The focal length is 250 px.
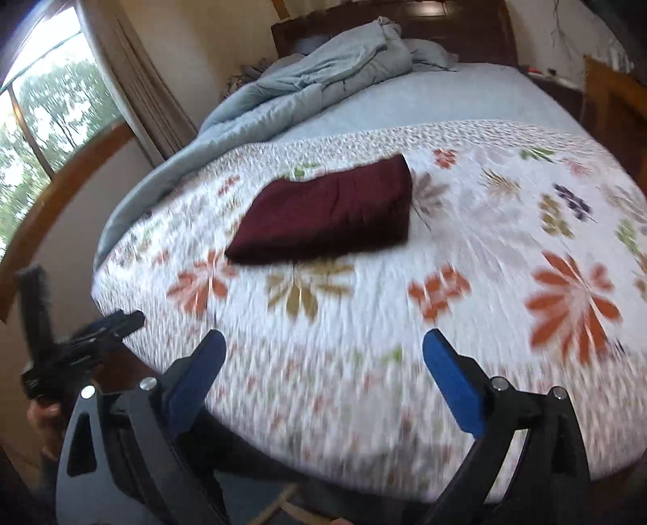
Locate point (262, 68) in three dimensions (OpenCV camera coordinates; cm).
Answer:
(-49.2, -157.5, 147.1)

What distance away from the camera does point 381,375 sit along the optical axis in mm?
250

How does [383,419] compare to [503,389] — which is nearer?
[503,389]

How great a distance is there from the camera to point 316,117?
871 mm

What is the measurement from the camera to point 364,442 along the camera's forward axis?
0.701ft

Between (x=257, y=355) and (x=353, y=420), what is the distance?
0.158 meters

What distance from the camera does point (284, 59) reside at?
1304mm

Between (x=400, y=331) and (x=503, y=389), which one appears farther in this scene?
(x=400, y=331)

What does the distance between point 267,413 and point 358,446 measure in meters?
0.122

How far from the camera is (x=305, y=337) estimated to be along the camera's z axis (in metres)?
0.311

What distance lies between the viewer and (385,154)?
0.535 meters

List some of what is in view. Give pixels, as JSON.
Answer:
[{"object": "window", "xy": [44, 120]}]

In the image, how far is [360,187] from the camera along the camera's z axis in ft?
1.284

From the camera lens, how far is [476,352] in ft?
0.731

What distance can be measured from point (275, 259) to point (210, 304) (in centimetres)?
14.3

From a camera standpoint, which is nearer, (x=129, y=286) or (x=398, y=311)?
(x=398, y=311)

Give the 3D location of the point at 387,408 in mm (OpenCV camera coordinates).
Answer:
(67, 152, 227)

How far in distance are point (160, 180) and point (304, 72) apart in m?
0.793
